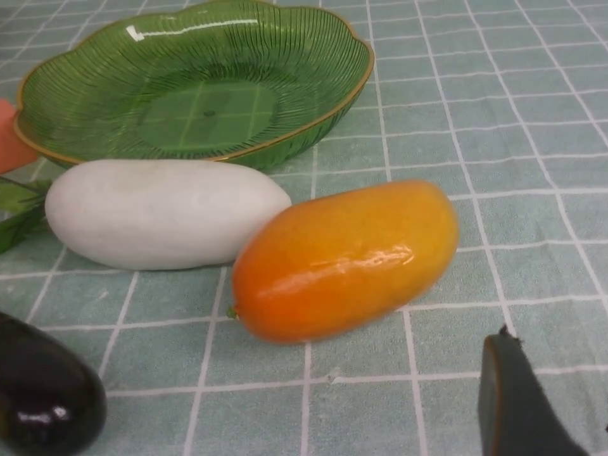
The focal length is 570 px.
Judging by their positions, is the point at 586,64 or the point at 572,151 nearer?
the point at 572,151

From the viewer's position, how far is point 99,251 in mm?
301

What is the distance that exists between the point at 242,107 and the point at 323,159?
0.093m

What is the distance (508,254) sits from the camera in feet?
0.993

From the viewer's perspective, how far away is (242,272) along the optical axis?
247 millimetres

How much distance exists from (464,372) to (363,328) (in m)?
0.052

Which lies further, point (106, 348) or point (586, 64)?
point (586, 64)

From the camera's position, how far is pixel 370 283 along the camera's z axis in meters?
0.240

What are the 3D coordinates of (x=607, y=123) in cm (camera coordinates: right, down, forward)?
(20.8, -7.2, 38.5)

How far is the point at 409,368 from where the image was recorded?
0.256 meters

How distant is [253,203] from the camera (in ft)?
0.951

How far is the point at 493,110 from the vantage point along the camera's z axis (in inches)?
16.23

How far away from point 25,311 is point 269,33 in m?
0.295

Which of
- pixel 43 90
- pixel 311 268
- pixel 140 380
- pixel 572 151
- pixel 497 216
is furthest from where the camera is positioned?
pixel 43 90

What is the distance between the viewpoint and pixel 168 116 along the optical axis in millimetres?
445

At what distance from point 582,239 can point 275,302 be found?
0.179 m

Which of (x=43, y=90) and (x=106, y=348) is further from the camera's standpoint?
(x=43, y=90)

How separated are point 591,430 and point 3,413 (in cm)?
22.3

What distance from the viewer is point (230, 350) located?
27.5cm

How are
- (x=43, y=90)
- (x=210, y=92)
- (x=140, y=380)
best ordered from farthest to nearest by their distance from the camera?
(x=210, y=92), (x=43, y=90), (x=140, y=380)

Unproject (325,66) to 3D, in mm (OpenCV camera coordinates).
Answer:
(17, -125, 447)

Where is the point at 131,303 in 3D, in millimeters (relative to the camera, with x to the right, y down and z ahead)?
(-90, 40, 306)

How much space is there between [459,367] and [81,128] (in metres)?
0.322
